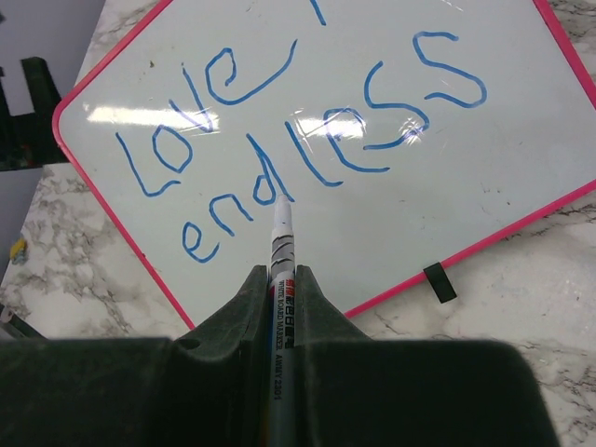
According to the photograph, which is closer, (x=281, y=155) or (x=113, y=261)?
(x=281, y=155)

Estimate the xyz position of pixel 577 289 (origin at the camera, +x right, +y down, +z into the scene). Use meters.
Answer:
(0.194, 0.044, 0.252)

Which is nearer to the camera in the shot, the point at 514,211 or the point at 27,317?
the point at 514,211

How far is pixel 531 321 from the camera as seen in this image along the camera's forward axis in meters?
0.261

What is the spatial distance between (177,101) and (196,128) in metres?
0.026

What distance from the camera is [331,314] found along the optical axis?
3.60 inches

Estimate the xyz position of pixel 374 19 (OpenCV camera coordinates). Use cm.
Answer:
(4.8, -13.4, 23.6)

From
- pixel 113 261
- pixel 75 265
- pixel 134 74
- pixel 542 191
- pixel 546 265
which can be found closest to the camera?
pixel 542 191

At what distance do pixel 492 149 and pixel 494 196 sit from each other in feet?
0.108

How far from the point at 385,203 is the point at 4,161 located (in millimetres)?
357

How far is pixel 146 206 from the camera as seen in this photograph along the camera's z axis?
0.318m

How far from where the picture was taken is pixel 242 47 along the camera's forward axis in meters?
0.263

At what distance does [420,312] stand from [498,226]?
0.300ft

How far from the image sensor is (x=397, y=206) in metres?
0.267

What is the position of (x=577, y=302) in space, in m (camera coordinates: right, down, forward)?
(0.193, 0.053, 0.251)

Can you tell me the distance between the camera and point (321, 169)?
0.272m

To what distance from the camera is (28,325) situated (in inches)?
21.75

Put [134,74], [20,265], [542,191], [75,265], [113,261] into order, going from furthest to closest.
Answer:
[20,265] → [75,265] → [113,261] → [134,74] → [542,191]

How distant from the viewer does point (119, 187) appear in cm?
31.7

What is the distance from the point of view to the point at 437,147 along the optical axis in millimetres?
247

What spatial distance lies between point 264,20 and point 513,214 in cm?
22.0

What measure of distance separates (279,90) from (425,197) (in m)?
0.130
